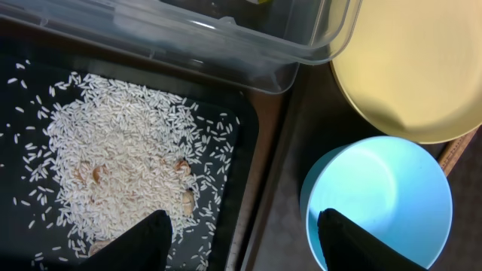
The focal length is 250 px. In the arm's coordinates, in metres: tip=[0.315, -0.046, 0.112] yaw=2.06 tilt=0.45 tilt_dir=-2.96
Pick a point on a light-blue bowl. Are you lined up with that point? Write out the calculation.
Light-blue bowl: pixel (377, 179)
Going straight down, the gripper lands at: (221, 171)
Gap right in the image ≈ 0.144 m
Gap up in the image ≈ -0.010 m
Image right, in the arm's axes = (cos(yaw), sin(yaw)) = (cos(2.06), sin(2.06)) = (-0.470, 0.883)
Image up, in the arm's axes = (-sin(yaw), cos(yaw)) = (-0.883, -0.470)
Move = gap right × image right + gap up × image up = 0.144 × (-0.470, 0.883) + (-0.010) × (-0.883, -0.470) = (-0.059, 0.132) m
Goal = tip + move = (0.315, -0.046) + (-0.059, 0.132) = (0.256, 0.086) m
Length of the move = √((-0.059)² + 0.132²) = 0.145 m
Lined up (within 0.02 m)? 0.145 ≥ 0.02, so no
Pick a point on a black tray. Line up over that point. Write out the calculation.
Black tray: pixel (24, 242)
Going straight down, the gripper lands at: (221, 171)
Gap right in the image ≈ -0.158 m
Gap up in the image ≈ -0.055 m
Image right, in the arm's axes = (cos(yaw), sin(yaw)) = (cos(2.06), sin(2.06)) = (-0.470, 0.883)
Image up, in the arm's axes = (-sin(yaw), cos(yaw)) = (-0.883, -0.470)
Move = gap right × image right + gap up × image up = -0.158 × (-0.470, 0.883) + (-0.055) × (-0.883, -0.470) = (0.123, -0.114) m
Goal = tip + move = (0.315, -0.046) + (0.123, -0.114) = (0.438, -0.160) m
Length of the move = √(0.123² + (-0.114)²) = 0.168 m
Lined up already (within 0.02 m)? 0.168 ≥ 0.02, so no
